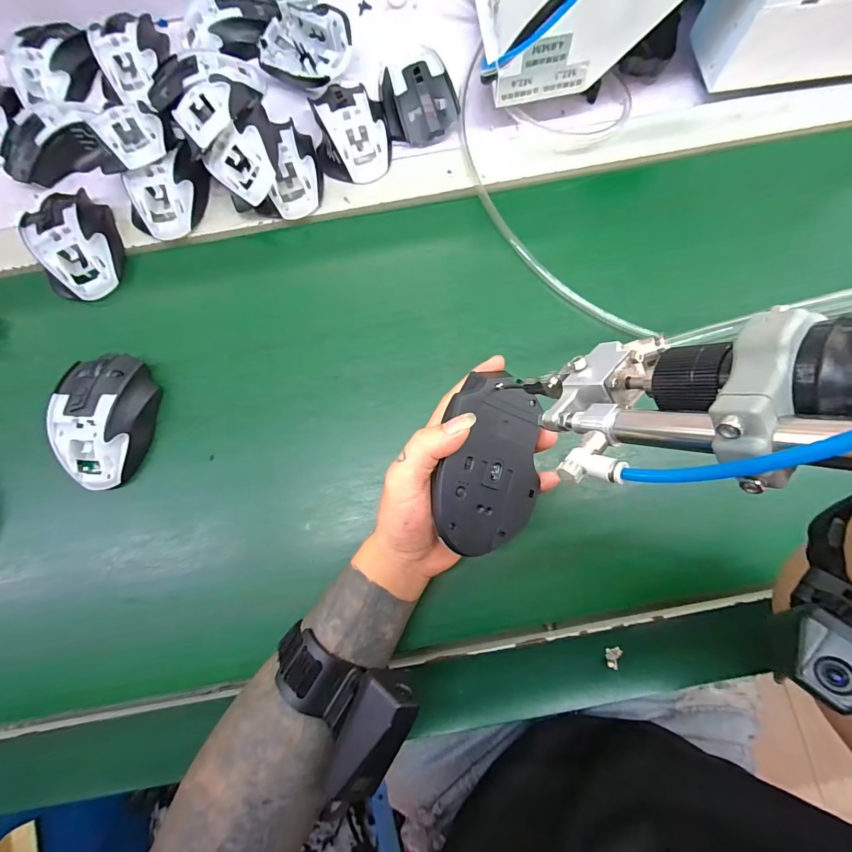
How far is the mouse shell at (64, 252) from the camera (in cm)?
37.5
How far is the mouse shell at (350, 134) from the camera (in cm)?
39.3
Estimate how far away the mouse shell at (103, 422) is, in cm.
34.1
